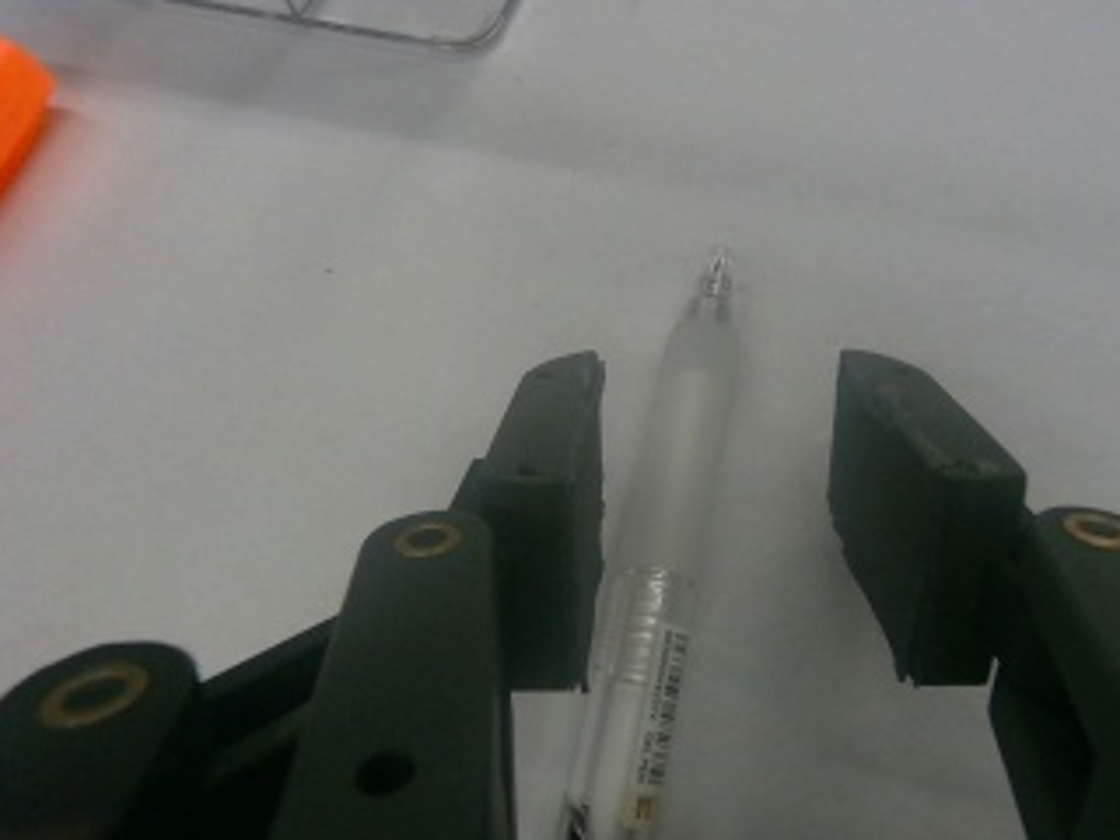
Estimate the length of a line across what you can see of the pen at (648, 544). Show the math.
True span: about 1.3 cm
Endpoints: (616, 539), (702, 554)
Apparent span = sqrt((702 - 616)^2 + (554 - 539)^2) = 87 px
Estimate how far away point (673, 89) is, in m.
0.149
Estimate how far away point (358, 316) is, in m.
0.132
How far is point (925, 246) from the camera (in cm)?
13.1
